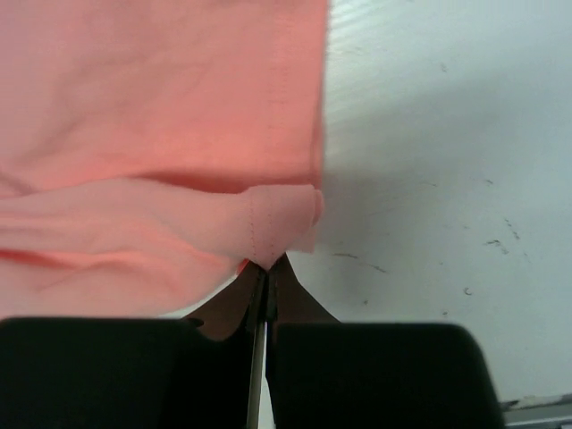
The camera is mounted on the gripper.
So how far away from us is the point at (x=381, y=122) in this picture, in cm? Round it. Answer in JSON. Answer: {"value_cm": 18}
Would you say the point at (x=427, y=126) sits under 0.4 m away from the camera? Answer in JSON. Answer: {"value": true}
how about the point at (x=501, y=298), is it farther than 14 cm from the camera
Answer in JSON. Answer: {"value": true}
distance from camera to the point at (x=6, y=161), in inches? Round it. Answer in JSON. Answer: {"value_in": 8}
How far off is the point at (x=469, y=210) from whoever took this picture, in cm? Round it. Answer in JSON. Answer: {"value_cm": 19}
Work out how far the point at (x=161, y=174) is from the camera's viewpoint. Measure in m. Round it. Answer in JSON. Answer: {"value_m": 0.19}
